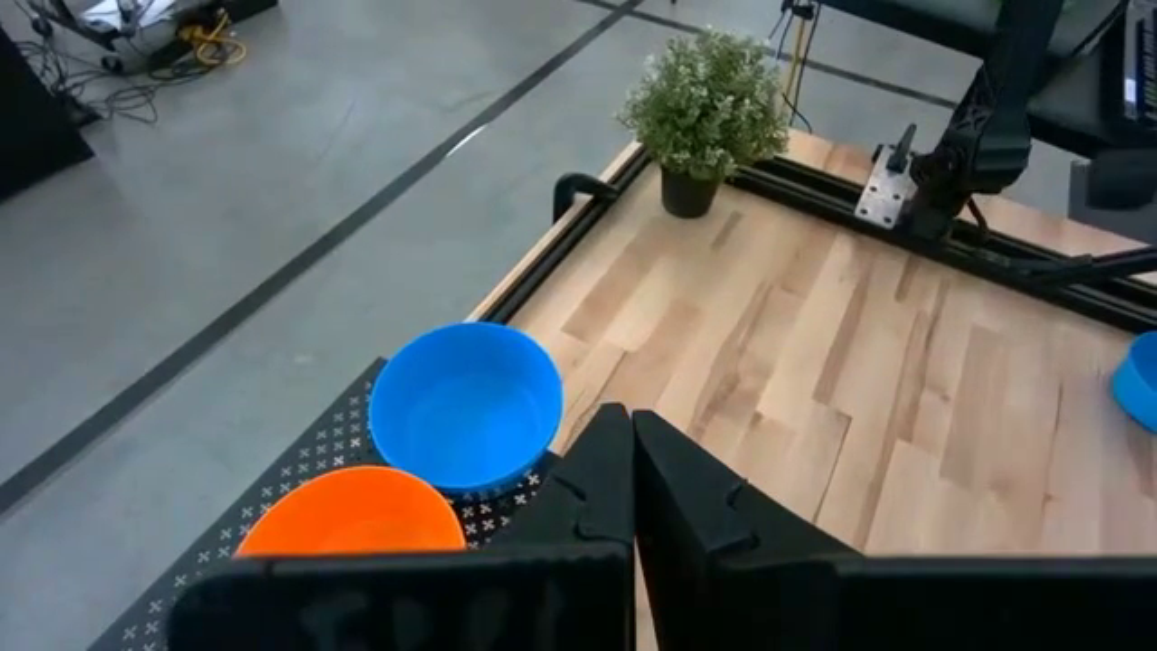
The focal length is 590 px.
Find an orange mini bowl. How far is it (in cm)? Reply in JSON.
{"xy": [367, 509], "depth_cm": 33.3}
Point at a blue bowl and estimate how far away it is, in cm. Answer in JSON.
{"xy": [467, 387], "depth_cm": 41.1}
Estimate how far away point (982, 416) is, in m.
0.584
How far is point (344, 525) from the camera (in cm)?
33.4
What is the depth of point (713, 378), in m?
0.607
